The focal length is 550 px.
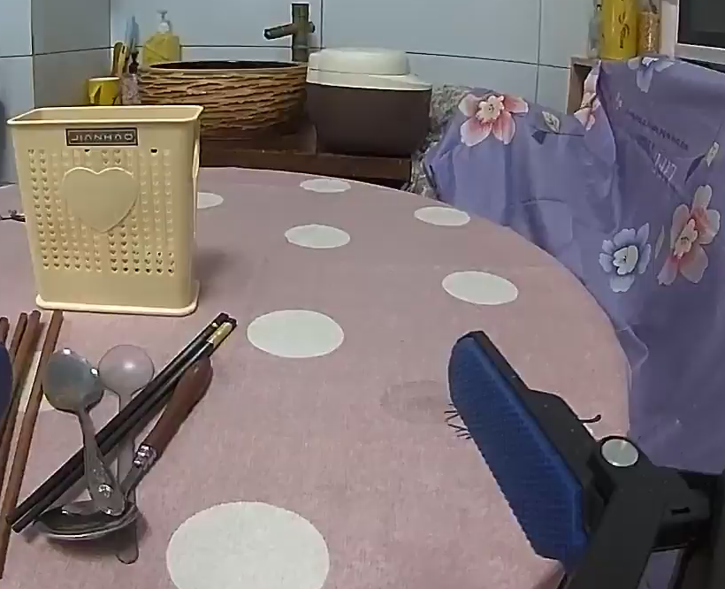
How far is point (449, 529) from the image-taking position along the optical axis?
0.251m

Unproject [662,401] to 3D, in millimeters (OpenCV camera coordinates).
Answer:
(473, 184, 747)

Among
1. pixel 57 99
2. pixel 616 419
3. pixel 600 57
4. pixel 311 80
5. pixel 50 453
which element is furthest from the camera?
pixel 600 57

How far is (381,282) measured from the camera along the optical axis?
0.496m

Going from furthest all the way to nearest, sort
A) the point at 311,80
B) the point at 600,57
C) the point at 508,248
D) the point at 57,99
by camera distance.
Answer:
the point at 600,57 → the point at 57,99 → the point at 311,80 → the point at 508,248

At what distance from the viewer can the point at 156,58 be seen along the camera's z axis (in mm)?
1212

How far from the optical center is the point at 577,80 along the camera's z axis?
1299 millimetres

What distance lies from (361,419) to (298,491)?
2.74 inches

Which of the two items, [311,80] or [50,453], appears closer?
[50,453]

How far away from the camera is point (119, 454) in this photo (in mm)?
261

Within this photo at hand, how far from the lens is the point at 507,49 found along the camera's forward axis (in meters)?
1.305

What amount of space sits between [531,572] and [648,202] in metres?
0.888

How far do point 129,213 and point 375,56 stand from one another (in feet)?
2.114

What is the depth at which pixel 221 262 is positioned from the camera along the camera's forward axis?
50.4 cm

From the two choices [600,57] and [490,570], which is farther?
[600,57]

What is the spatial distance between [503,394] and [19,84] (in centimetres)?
121.2

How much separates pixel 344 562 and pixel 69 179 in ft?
1.011

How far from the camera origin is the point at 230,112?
96.5cm

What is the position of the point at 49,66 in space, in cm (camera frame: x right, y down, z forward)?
(-68.4, -49.5, 98.3)

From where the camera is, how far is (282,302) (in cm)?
44.9

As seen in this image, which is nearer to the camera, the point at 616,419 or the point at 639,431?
the point at 616,419

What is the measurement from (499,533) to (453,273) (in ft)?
1.012

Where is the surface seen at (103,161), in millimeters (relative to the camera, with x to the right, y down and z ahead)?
(-180, -90, 340)
